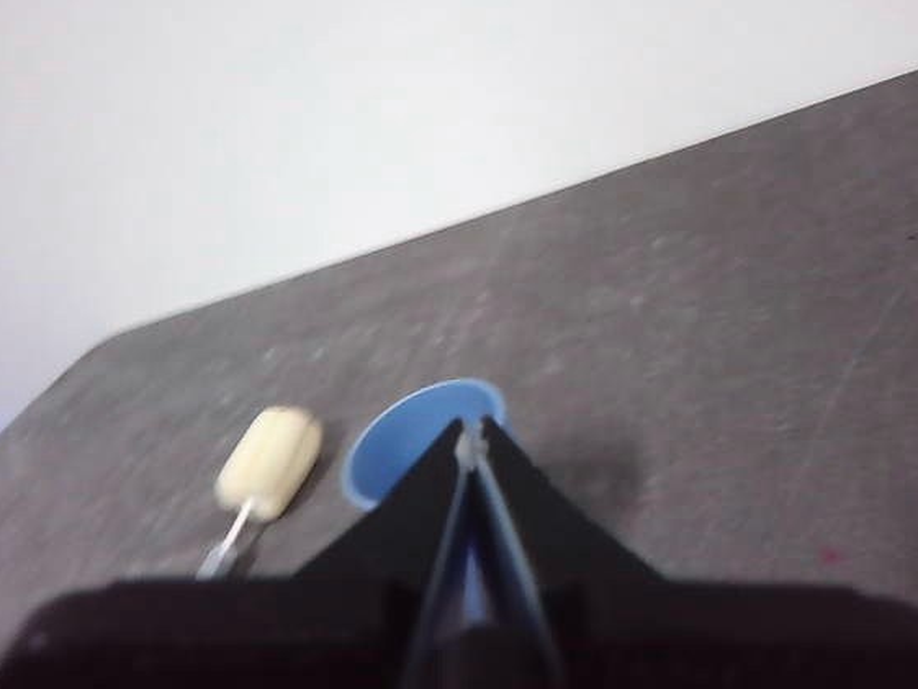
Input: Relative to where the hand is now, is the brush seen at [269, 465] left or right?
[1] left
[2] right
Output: 1
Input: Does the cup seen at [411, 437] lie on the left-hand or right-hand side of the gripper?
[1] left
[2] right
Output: 1
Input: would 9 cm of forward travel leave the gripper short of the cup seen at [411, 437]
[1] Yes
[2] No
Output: 1
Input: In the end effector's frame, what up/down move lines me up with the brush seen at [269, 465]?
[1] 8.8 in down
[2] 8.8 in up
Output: 1
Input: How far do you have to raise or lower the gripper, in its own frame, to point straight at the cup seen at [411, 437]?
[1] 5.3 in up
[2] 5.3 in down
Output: 2
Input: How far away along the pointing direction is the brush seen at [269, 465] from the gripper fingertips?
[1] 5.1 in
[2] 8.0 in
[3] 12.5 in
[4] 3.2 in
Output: 3
